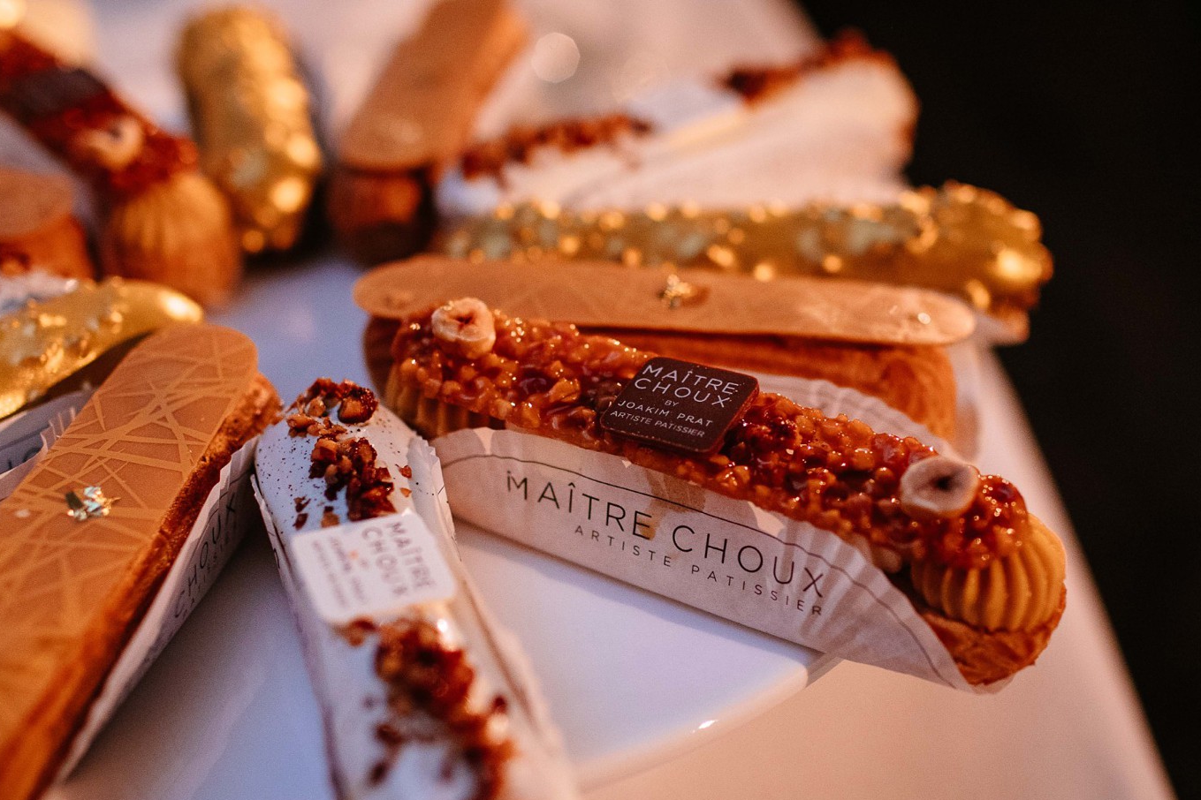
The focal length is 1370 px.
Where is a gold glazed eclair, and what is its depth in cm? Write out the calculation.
Pixel: (764, 467)
Edges: (404, 329), (1060, 593)
Apparent size = sqrt((1060 - 404)^2 + (593 - 329)^2) = 707 px
Real size: about 13.0 cm
Distance from the camera = focal length * real size / apparent size = 1370 * 13.0 / 707 = 25.2 cm
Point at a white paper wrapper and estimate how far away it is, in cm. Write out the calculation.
Pixel: (700, 539)
Edges: (439, 454), (970, 689)
Apparent size = sqrt((970 - 439)^2 + (689 - 454)^2) = 581 px
Real size: about 11.1 cm
Distance from the camera = focal length * real size / apparent size = 1370 * 11.1 / 581 = 26.2 cm
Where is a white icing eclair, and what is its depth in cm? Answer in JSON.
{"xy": [418, 691], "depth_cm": 22.1}
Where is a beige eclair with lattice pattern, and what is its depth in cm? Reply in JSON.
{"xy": [30, 622], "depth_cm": 23.0}
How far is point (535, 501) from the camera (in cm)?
27.5
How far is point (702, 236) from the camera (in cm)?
34.6
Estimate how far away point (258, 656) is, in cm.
26.0
